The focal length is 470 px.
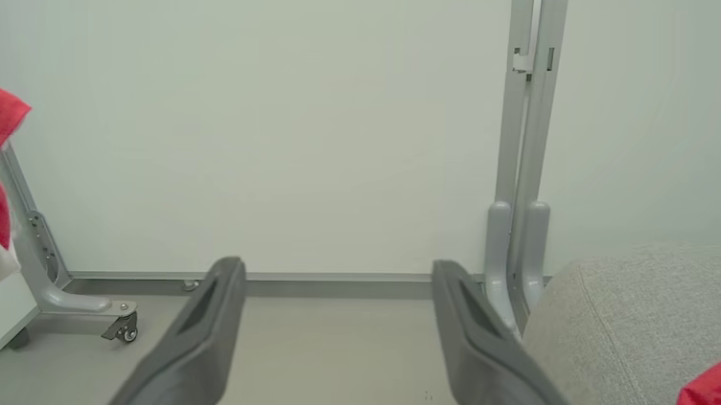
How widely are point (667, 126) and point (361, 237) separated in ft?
1.768

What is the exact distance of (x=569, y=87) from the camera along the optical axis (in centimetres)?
78.3

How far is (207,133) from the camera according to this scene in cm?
85.8

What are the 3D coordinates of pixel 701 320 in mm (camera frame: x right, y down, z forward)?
(276, 96, 394)

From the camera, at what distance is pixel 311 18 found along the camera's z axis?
766mm

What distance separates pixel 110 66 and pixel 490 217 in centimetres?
73.5

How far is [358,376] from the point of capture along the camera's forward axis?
2.648ft

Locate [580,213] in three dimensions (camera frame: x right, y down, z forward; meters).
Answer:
(0.389, 0.021, 0.868)

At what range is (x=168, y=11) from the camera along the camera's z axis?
0.770 meters

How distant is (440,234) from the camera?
2.991ft

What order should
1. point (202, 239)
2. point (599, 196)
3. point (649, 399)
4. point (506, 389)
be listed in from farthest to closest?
1. point (202, 239)
2. point (599, 196)
3. point (649, 399)
4. point (506, 389)

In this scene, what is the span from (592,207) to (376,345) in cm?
45.6

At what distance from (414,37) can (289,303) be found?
1.927 feet

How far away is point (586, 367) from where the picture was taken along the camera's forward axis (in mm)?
414

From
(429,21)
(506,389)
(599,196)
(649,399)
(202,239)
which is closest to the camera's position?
(506,389)

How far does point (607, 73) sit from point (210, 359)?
0.830 metres

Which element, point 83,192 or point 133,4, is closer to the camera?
point 133,4

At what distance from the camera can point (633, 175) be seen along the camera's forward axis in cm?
83.1

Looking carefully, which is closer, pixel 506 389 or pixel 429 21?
pixel 506 389

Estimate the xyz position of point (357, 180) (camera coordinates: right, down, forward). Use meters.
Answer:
(-0.007, -0.039, 0.877)

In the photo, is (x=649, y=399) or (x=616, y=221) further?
(x=616, y=221)

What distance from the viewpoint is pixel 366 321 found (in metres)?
0.936

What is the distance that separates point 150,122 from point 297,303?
47.4 centimetres
